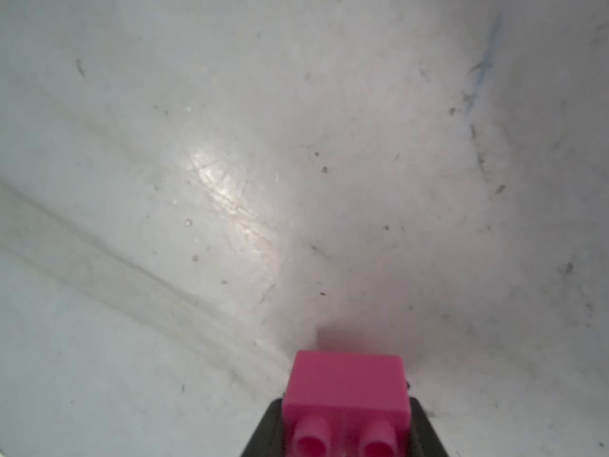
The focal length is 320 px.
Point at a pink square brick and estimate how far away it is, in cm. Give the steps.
Position in the image: (346, 411)
Opposite edges: (285, 429), (406, 437)
Apparent size = sqrt((406 - 285)^2 + (437 - 429)^2) = 121 px
Physical size: about 3.0 cm
Depth = focal length * physical size / apparent size = 320 * 3.0 / 121 = 7.9 cm
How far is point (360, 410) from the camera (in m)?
0.076
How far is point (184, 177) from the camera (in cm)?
8.9
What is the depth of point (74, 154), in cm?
8.8
